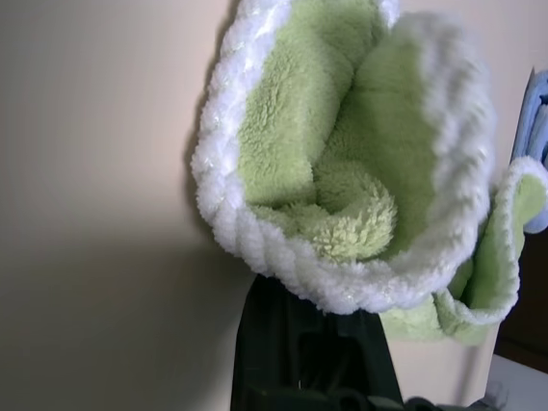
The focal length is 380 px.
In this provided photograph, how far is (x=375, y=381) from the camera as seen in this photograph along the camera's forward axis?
0.08m

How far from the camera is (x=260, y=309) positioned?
0.09m

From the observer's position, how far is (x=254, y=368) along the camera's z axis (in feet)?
0.25

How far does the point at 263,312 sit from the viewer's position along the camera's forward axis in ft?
0.29

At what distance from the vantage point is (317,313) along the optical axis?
0.09 m

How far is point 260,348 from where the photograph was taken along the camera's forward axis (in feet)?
0.27

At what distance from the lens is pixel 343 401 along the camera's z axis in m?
0.06

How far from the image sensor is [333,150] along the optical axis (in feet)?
0.39
